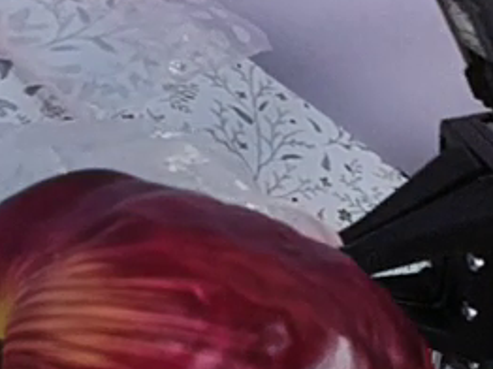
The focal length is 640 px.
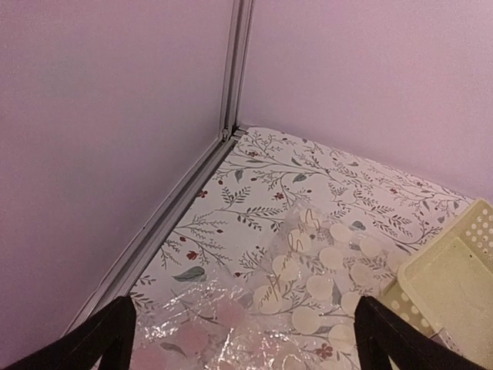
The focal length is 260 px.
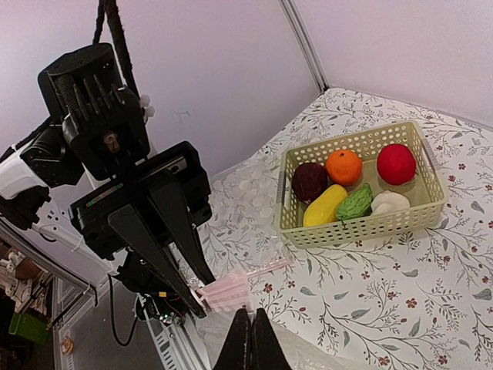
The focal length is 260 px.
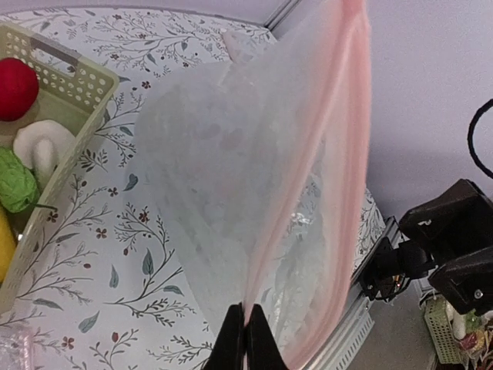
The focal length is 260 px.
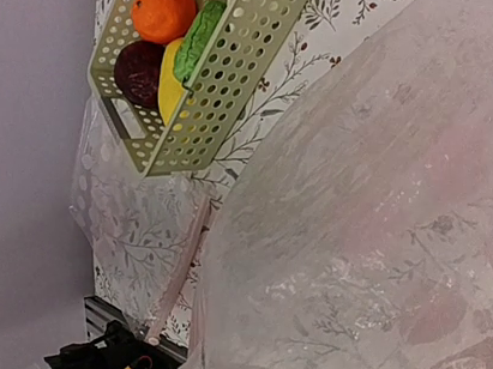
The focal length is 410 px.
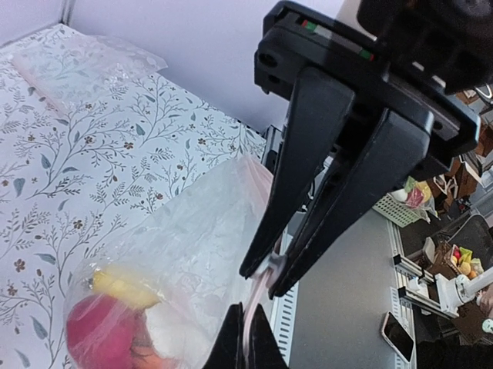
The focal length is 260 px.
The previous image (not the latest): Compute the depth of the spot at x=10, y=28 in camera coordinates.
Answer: 0.622 meters
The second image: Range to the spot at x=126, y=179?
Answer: 0.269 meters
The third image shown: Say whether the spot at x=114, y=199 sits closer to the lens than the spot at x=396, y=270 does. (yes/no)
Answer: yes
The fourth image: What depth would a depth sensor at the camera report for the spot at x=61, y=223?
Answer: 0.246 meters
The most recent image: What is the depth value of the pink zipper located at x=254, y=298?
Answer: 0.091 meters
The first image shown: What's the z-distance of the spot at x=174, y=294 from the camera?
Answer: 0.065 meters
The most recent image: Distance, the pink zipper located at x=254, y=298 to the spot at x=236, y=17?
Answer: 0.632 meters
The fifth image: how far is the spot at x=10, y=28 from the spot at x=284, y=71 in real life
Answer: 0.560 meters
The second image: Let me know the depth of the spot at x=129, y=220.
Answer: 0.290 meters
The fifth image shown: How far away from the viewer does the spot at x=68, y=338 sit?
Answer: 0.697 meters
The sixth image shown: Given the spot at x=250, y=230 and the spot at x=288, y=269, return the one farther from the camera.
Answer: the spot at x=250, y=230
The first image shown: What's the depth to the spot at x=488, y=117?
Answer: 0.238 meters
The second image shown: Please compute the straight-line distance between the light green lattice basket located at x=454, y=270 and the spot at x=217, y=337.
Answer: 0.337 meters
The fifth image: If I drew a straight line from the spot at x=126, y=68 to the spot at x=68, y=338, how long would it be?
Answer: 0.542 meters
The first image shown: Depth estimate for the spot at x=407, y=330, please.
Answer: 0.085 meters
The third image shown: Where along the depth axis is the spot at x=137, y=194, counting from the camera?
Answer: 0.153 meters
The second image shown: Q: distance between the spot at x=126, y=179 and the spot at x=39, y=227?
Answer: 0.121 meters
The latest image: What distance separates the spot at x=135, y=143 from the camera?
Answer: 0.455 meters
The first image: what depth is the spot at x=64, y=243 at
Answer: 0.071 meters
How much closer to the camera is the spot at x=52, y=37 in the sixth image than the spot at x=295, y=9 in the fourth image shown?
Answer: 0.232 meters
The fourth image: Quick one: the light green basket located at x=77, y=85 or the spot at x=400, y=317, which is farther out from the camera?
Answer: the spot at x=400, y=317
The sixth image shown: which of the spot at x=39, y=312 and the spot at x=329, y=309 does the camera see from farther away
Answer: the spot at x=329, y=309
